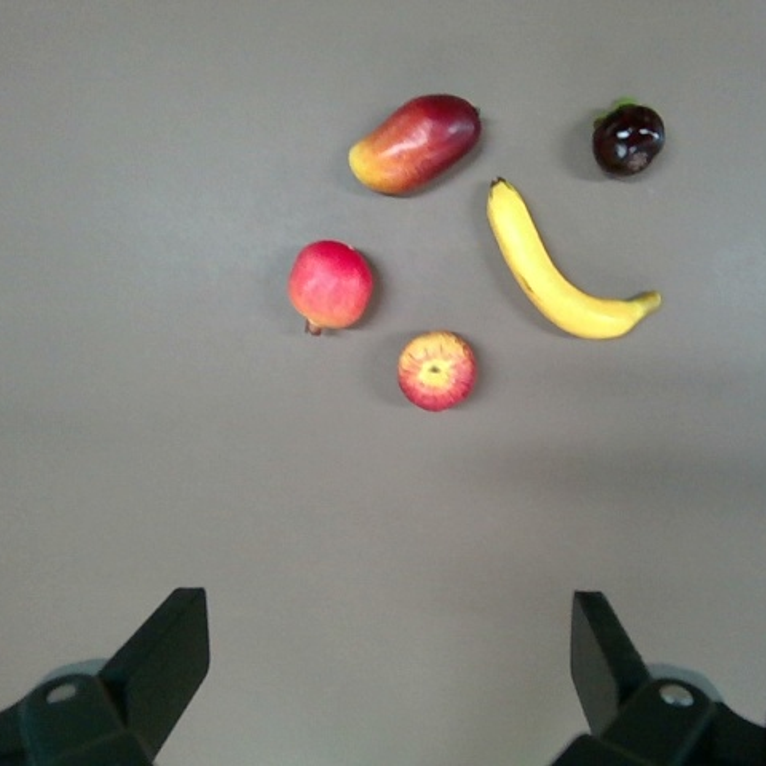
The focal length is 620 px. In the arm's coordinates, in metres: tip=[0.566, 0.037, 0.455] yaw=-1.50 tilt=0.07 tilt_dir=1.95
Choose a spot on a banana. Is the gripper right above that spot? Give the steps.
Banana: pixel (584, 315)
Spot straight below the gripper: (445, 410)
Error right in the picture ≈ 0.128 m
Error up in the picture ≈ 0.083 m
Picture right, in the arm's axes = (cos(yaw), sin(yaw)) = (cos(-1.50), sin(-1.50)) = (0.071, -0.997)
Picture up, in the arm's axes = (-sin(yaw), cos(yaw)) = (0.997, 0.071)
Move = error right × picture right + error up × picture up = 0.128 × (0.071, -0.997) + 0.083 × (0.997, 0.071) = (0.092, -0.122) m
Target = tip + move = (0.566, 0.037) + (0.092, -0.122) = (0.658, -0.085) m
Distance to move = √(0.092² + (-0.122)²) = 0.153 m
Lined up (within 0.02 m)? 0.153 ≥ 0.02, so no
